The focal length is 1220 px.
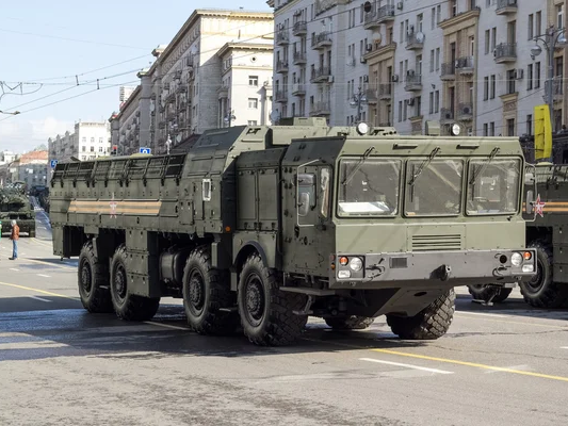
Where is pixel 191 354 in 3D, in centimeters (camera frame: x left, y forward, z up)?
(113, 1493, -172)

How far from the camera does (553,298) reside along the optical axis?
2318 cm

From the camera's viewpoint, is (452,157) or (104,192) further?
(104,192)

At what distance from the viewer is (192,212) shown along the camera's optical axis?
17.4m

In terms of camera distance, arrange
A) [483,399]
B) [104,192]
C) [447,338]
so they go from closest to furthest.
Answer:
1. [483,399]
2. [447,338]
3. [104,192]

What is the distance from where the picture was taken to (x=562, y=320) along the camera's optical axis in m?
20.4

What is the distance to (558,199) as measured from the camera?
2270 cm

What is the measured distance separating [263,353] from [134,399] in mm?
3836

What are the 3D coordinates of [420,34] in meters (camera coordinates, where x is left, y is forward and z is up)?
(-7.94, 71.34, 10.40)

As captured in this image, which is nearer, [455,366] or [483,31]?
[455,366]

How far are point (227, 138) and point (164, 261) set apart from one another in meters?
2.94

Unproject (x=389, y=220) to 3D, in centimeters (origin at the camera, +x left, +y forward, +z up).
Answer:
(-125, 1453, -9)

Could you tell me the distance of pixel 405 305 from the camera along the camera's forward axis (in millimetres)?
15142

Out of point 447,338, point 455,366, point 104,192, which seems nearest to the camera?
point 455,366

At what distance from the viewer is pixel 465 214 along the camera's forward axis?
15.0m

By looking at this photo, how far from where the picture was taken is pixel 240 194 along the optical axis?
16.4 metres

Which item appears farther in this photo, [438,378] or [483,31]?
[483,31]

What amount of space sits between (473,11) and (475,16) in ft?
1.30

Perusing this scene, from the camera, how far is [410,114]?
73.7 m

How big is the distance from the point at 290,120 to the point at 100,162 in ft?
17.6

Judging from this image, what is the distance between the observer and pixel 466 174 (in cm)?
1507

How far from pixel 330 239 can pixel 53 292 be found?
15324 mm

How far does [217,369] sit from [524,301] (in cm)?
1275
